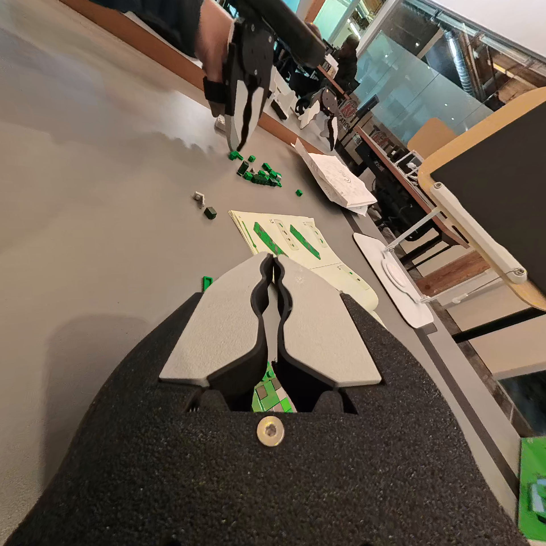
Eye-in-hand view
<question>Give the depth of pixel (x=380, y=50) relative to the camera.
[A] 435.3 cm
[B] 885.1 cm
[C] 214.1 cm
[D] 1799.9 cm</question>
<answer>[A]</answer>
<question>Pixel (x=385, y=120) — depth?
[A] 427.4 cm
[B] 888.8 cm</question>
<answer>[A]</answer>
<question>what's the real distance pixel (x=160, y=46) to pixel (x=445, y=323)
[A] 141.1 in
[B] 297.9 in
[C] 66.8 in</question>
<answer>[A]</answer>
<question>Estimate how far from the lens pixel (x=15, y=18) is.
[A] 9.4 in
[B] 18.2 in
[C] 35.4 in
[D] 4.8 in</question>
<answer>[A]</answer>
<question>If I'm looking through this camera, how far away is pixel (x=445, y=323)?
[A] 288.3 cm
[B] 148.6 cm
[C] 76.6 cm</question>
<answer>[A]</answer>
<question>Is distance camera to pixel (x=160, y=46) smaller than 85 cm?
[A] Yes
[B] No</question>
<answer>[A]</answer>
